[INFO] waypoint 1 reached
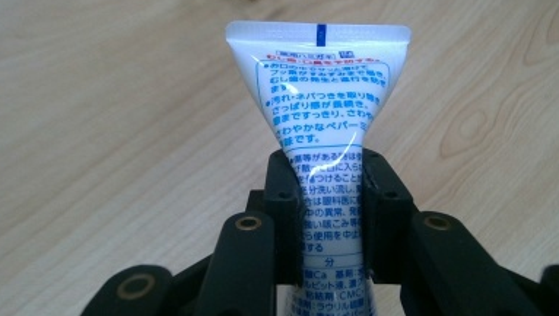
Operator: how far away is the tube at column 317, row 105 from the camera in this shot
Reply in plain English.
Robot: About 9.2 centimetres.
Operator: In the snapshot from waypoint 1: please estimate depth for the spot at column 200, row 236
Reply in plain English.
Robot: Roughly 16.9 centimetres.
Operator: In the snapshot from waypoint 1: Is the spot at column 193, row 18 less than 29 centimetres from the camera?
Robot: Yes.
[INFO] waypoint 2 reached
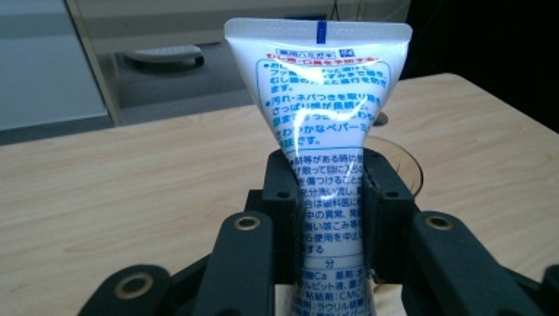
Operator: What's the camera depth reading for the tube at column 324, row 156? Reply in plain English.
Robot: 9.0 centimetres from the camera.
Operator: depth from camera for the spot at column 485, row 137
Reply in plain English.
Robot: It's 43.8 centimetres away.
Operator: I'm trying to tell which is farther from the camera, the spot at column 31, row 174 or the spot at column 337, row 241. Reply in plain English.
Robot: The spot at column 31, row 174, I'd say.
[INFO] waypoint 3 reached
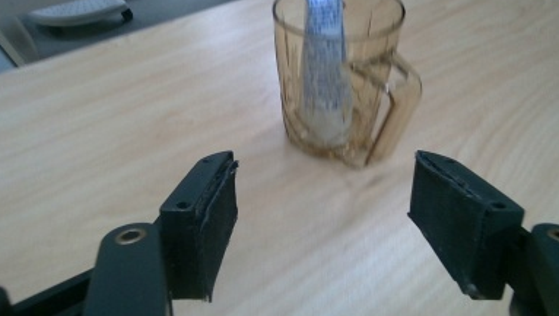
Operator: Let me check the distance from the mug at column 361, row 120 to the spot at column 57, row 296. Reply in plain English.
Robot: The distance is about 18.4 centimetres.
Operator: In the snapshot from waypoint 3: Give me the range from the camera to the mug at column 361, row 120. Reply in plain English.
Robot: About 21.0 centimetres.
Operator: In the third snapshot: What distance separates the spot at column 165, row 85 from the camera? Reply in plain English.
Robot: Looks like 31.1 centimetres.
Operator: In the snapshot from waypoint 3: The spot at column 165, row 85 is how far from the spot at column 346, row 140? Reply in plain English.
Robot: 19.0 centimetres or so.
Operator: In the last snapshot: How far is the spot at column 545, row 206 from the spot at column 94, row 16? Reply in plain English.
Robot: roughly 196.2 centimetres
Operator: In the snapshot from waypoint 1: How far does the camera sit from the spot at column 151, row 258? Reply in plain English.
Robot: 16.5 centimetres from the camera.
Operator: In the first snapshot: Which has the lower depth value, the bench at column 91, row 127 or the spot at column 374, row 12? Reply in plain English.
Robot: Pretty sure it's the bench at column 91, row 127.
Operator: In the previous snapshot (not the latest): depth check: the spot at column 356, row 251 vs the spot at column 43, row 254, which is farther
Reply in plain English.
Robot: The spot at column 43, row 254, it's more distant.
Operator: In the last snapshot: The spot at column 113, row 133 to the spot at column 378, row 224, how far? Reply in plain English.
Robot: Roughly 22.4 centimetres in a straight line.
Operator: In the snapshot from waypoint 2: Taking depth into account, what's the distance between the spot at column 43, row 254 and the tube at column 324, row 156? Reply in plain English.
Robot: Approximately 30.8 centimetres.
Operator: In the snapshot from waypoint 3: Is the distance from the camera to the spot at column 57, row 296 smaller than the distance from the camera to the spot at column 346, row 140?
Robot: Yes.
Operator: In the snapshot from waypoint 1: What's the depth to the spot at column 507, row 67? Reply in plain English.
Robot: 20.7 centimetres, roughly.
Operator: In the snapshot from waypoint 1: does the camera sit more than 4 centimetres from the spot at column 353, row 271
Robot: Yes.
